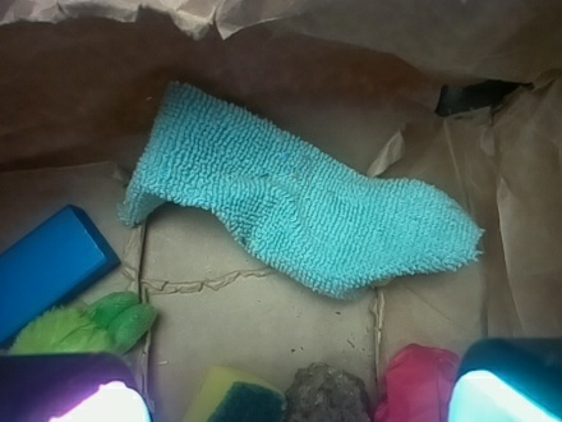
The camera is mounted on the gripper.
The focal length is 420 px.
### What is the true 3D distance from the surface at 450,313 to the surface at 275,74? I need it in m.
Taking depth into account, the surface at 450,313 and the surface at 275,74 are 0.132 metres apart.

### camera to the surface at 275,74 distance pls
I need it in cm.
The depth of the surface at 275,74 is 17.8 centimetres.

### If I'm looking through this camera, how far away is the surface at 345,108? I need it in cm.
Measured from the camera, the surface at 345,108 is 19.7 centimetres away.

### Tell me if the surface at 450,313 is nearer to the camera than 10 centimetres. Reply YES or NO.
NO

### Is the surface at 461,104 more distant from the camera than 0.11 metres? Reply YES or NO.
YES

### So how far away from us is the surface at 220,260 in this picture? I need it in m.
The distance from the camera to the surface at 220,260 is 0.187 metres.

